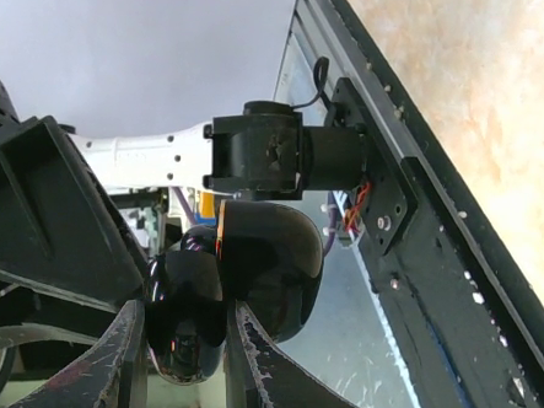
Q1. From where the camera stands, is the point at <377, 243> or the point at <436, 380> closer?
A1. The point at <436, 380>.

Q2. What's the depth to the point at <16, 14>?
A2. About 26.2 inches.

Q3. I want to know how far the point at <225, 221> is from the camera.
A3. About 5.5 inches.

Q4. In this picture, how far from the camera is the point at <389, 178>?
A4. About 19.0 inches.

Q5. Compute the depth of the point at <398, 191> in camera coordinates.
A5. About 18.5 inches.

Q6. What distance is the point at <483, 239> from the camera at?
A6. About 15.1 inches.

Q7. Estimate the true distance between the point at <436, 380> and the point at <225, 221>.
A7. About 13.3 inches.

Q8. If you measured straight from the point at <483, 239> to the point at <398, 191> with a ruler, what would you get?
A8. About 3.9 inches.

